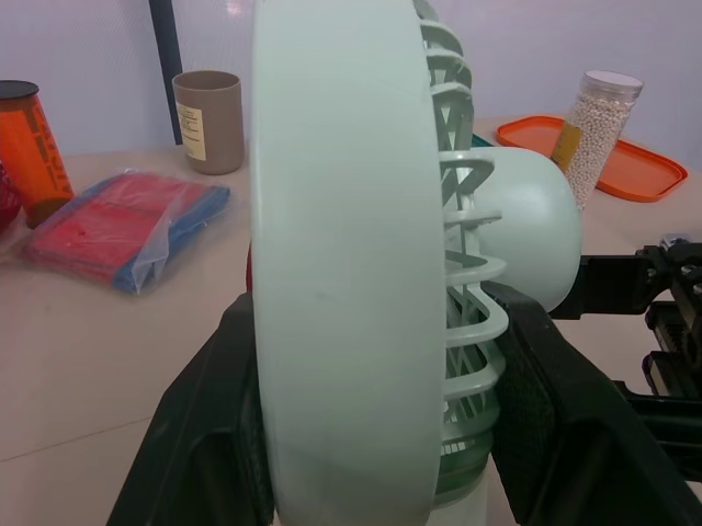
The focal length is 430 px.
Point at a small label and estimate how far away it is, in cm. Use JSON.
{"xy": [189, 115], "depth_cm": 43.8}
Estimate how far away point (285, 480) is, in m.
0.061
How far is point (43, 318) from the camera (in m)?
0.307
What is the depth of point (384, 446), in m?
0.058
